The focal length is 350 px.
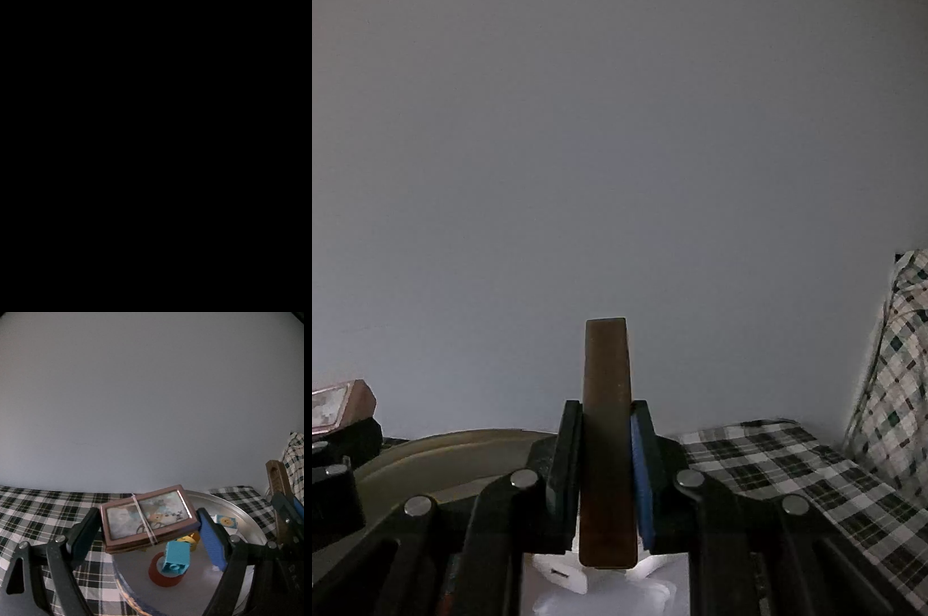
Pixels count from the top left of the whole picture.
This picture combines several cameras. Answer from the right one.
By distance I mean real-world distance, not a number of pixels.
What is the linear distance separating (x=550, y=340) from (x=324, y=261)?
0.306m

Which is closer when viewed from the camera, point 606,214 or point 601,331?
point 601,331

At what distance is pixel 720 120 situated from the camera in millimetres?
385

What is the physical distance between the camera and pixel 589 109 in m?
0.350

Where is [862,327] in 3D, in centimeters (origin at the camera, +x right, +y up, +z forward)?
(42.7, -3.0, 50.1)

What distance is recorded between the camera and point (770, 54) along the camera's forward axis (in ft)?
1.254

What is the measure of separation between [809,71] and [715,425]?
57.0cm

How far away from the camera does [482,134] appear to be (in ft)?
1.084

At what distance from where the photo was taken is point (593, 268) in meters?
0.381

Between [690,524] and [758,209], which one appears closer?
[690,524]

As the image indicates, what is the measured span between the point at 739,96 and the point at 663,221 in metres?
0.216

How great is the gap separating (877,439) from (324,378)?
846 mm

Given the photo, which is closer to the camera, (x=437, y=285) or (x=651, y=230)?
(x=437, y=285)

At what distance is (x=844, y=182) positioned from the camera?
0.448 m

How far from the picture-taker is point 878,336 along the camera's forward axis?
1.655ft

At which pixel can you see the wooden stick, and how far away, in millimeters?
(606, 441), 106 millimeters

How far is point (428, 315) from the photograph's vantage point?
0.347 m

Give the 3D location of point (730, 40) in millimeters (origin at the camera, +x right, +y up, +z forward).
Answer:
(160, 376, 365)
